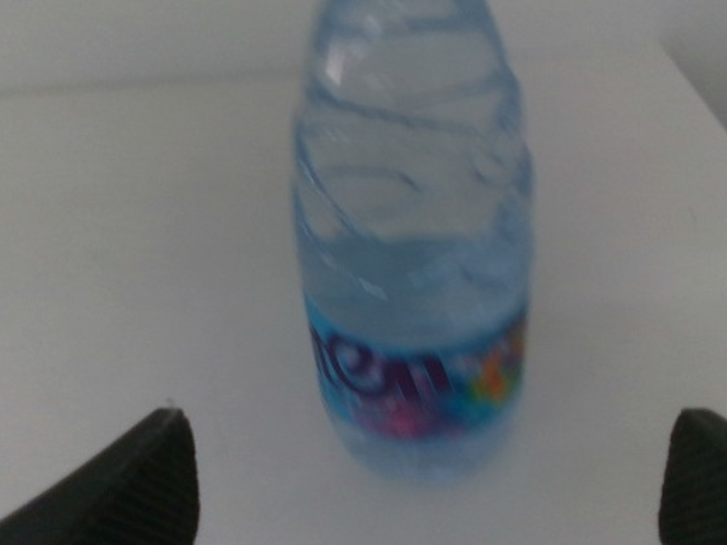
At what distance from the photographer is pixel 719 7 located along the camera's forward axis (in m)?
0.446

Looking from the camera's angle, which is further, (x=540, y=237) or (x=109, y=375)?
(x=540, y=237)

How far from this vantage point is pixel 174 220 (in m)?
0.364

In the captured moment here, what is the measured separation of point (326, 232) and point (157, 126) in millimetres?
279

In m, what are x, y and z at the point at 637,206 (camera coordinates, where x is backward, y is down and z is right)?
(-0.345, -0.030, 0.124)

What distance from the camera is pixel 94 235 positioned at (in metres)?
0.359

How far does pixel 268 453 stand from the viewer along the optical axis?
0.252 metres

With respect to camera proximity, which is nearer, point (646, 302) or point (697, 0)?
point (646, 302)

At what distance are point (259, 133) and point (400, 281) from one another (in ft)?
0.840

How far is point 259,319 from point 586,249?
0.139m

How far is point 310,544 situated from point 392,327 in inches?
2.93

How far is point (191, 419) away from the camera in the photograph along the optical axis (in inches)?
10.49

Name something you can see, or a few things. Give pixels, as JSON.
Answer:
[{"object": "water bottle", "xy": [414, 227]}]

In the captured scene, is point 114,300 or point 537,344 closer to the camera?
point 537,344

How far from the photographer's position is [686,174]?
363mm

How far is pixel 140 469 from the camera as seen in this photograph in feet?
0.321

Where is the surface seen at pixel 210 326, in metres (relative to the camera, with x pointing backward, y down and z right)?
(-0.303, 0.021, -0.060)

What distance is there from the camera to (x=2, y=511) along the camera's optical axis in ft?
0.797
